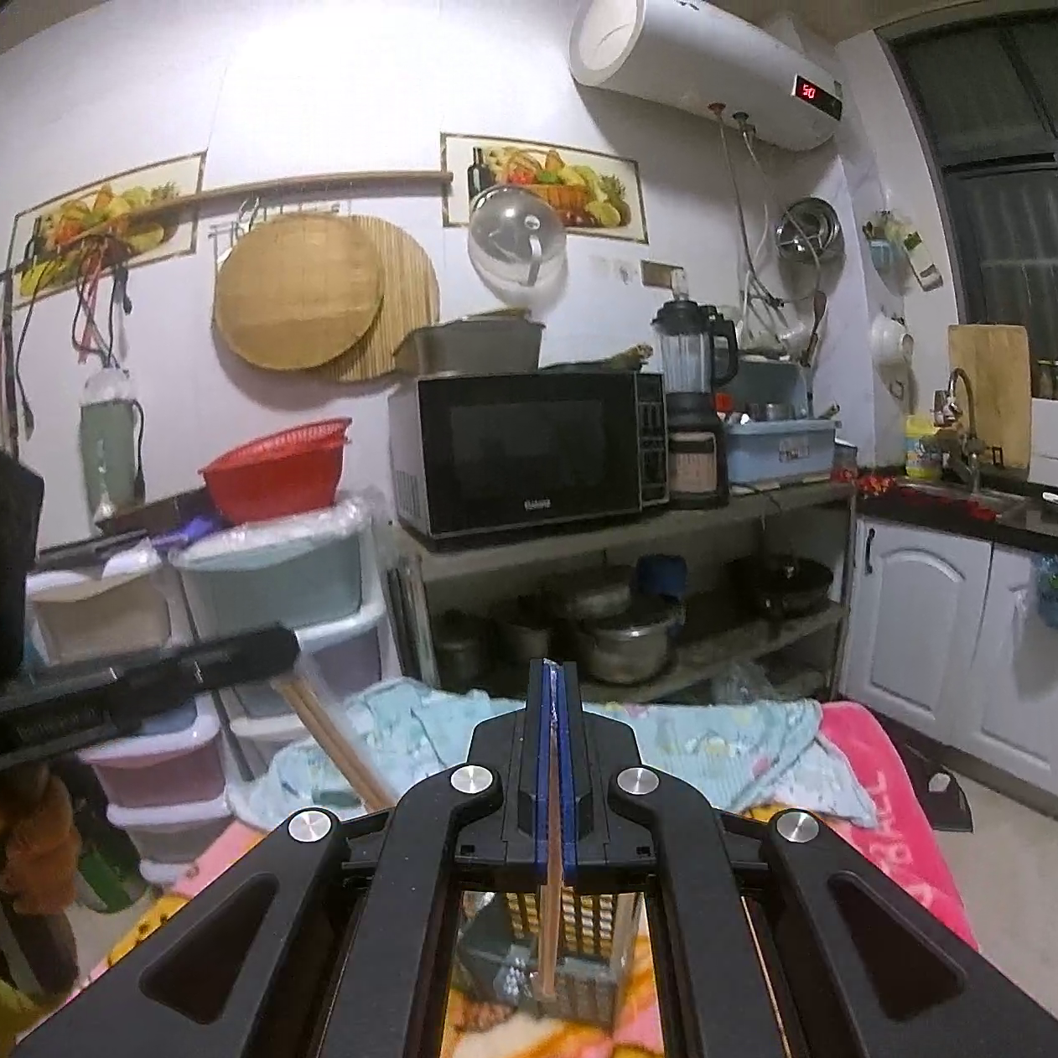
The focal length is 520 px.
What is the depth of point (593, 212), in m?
1.171
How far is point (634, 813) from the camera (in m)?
0.073
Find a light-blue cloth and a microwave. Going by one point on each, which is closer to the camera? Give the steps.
Light-blue cloth: at (749, 754), depth ≈ 55.5 cm
Microwave: at (535, 448), depth ≈ 84.2 cm
Depths: 55.5 < 84.2
Answer: light-blue cloth
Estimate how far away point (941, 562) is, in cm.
103.1
